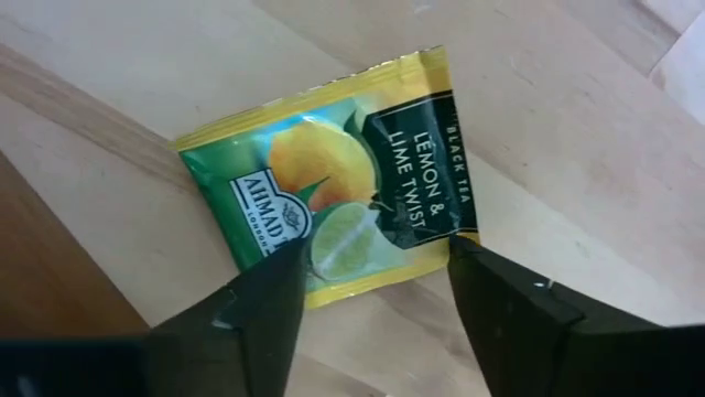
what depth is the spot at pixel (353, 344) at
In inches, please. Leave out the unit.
5.0
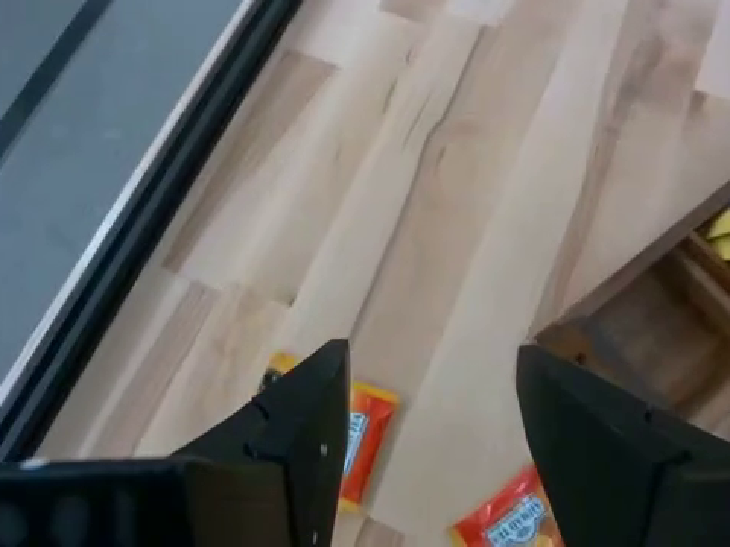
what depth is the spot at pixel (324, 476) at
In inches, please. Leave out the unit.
3.3
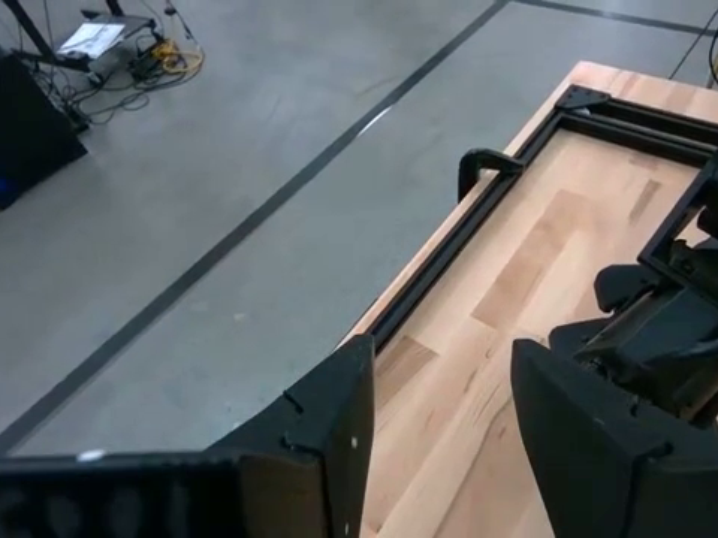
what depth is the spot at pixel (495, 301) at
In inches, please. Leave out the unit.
19.7
